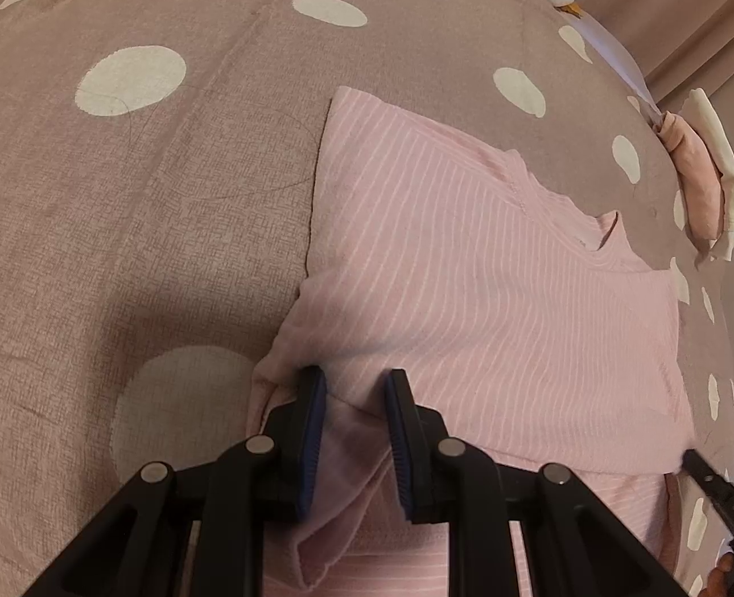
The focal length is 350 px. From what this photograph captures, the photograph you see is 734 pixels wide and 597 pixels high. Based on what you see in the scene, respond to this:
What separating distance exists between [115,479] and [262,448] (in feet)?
0.20

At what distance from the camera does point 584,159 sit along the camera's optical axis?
0.962 ft

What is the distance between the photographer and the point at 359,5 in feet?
0.78

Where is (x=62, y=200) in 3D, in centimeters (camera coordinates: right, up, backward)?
(-12.7, 4.1, -10.1)

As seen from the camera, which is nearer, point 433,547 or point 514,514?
point 514,514

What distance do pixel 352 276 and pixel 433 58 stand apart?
242 mm

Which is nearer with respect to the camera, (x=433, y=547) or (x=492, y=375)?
(x=433, y=547)

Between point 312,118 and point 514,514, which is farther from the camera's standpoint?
point 312,118

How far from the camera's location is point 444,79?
0.784ft

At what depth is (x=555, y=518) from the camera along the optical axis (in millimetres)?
54

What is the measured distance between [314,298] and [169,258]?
0.186ft

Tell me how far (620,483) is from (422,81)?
0.32 metres

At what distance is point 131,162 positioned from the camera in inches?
4.69

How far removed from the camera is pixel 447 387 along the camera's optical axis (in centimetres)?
12.9

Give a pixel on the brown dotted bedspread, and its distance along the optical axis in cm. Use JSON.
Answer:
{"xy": [99, 204], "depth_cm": 10.8}

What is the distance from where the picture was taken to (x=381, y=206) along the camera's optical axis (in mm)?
143

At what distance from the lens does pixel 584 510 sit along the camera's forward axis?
5.5 cm

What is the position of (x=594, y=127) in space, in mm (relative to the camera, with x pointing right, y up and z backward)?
(280, 206, -324)

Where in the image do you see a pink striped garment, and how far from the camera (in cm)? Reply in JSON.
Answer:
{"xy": [469, 273], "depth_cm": 15.4}
